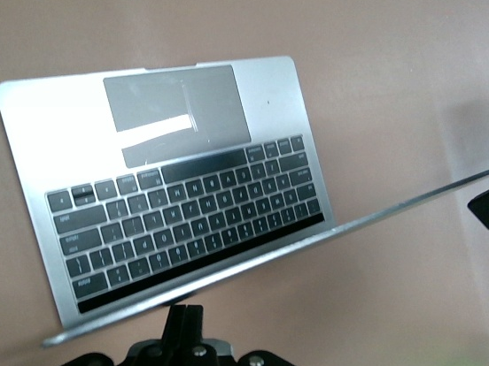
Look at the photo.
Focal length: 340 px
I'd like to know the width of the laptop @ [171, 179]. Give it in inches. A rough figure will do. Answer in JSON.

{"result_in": 8}

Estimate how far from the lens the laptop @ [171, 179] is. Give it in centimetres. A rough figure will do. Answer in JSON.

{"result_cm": 32}

